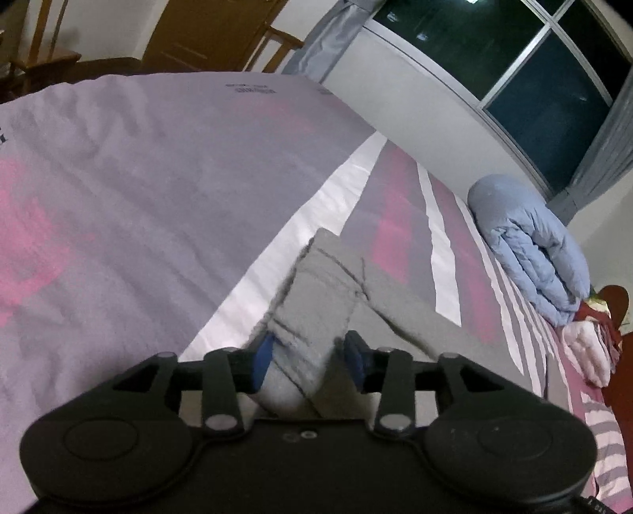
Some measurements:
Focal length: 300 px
Input: Looking at this photo, what's the depth of the spot near (317, 307)?
Output: ~189 mm
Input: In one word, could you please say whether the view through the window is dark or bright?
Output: Dark
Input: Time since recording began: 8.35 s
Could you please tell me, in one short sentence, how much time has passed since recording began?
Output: 8.35 seconds have passed since recording began.
Input: Which one's further back, the striped bedsheet near (118, 190) or the surface at (532, 158)?
Output: The surface at (532, 158)
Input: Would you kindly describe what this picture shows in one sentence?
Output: A black two-fingered gripper is over a bed with a grey, white and pink striped cover, with a grey cloth in front of it and a bundled blue quilt near a window with grey curtains.
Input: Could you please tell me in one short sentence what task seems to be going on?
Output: The gripper seems to be handling a grey piece of fabric on a bed.
